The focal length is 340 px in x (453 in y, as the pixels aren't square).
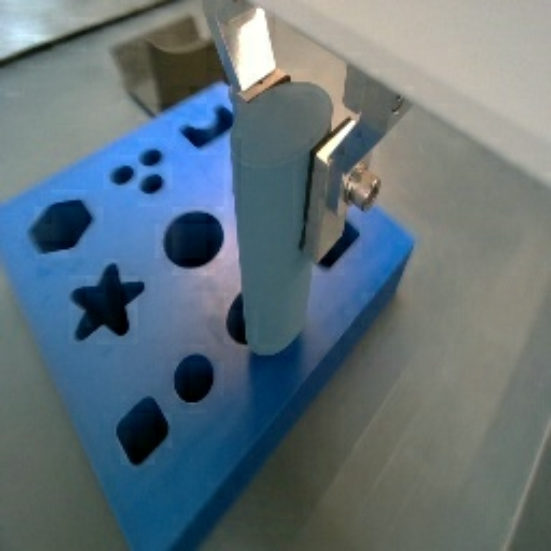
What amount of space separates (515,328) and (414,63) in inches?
11.03

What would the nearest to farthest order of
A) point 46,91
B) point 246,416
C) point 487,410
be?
point 246,416 < point 487,410 < point 46,91

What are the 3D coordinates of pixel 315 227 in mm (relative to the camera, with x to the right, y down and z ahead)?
(18, -15, 129)

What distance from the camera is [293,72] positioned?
463 millimetres

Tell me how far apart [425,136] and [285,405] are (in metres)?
0.33

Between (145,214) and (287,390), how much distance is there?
14.6cm

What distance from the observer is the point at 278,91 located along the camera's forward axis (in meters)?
0.13

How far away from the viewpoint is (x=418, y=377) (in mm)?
251

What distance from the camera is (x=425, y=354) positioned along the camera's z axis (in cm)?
26.1

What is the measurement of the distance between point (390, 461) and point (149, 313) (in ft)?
0.56

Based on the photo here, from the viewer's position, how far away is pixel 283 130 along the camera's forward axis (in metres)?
0.12

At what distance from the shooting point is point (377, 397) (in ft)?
0.80

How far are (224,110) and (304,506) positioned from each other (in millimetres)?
265

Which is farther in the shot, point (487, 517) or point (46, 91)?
point (46, 91)

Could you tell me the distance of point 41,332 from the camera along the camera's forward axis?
0.656ft

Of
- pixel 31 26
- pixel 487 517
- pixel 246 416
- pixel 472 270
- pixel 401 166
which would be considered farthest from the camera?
pixel 31 26

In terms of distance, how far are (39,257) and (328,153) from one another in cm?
21.1

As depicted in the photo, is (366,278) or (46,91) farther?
(46,91)

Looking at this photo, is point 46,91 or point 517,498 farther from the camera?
point 46,91

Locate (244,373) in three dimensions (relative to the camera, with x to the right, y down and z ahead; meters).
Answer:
(-0.014, 0.041, 0.193)

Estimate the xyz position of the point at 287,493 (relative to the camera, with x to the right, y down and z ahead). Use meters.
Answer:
(0.011, 0.101, 0.210)

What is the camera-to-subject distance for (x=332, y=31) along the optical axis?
75mm

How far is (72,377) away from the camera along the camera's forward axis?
0.19 meters
